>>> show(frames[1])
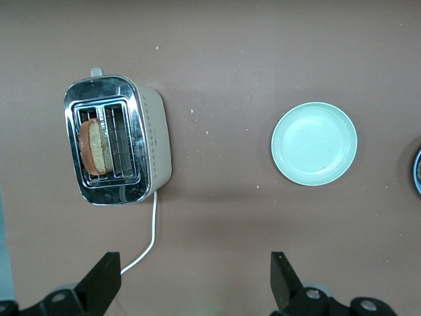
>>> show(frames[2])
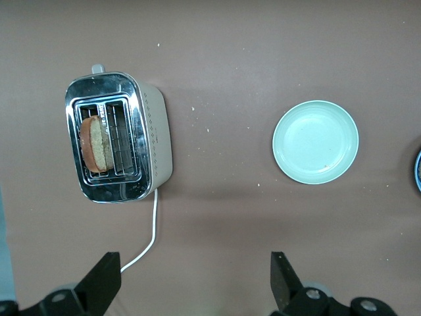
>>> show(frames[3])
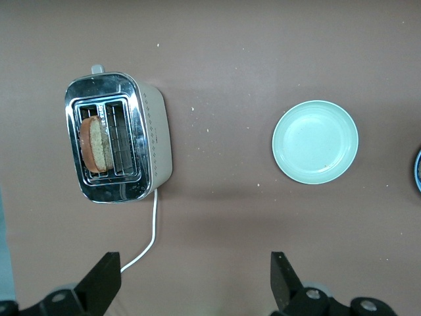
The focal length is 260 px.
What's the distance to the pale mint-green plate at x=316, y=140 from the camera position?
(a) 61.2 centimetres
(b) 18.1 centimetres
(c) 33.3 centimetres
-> (a) 61.2 centimetres
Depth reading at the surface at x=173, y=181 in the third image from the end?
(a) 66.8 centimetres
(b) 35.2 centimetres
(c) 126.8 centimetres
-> (a) 66.8 centimetres
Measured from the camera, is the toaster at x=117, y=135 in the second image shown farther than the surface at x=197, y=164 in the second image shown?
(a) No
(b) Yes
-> (a) No
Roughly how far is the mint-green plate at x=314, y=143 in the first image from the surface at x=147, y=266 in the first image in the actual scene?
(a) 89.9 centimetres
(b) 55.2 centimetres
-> (b) 55.2 centimetres
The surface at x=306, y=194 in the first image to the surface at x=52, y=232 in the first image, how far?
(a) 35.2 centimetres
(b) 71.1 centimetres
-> (b) 71.1 centimetres
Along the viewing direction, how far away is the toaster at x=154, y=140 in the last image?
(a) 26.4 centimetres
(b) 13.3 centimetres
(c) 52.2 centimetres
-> (c) 52.2 centimetres
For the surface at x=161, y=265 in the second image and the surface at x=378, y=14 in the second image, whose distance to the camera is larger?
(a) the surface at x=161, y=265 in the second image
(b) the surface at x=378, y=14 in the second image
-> (a) the surface at x=161, y=265 in the second image
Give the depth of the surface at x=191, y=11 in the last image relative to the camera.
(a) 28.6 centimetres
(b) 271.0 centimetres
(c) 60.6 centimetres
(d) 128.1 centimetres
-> (c) 60.6 centimetres
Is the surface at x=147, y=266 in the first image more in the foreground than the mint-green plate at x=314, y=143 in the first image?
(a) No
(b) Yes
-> (a) No
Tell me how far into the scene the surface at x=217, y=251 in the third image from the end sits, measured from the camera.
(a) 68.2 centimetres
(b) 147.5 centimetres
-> (a) 68.2 centimetres
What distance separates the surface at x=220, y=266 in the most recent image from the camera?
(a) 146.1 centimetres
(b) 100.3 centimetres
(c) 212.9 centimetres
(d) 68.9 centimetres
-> (d) 68.9 centimetres
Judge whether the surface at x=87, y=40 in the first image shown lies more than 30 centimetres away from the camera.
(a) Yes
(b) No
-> (a) Yes
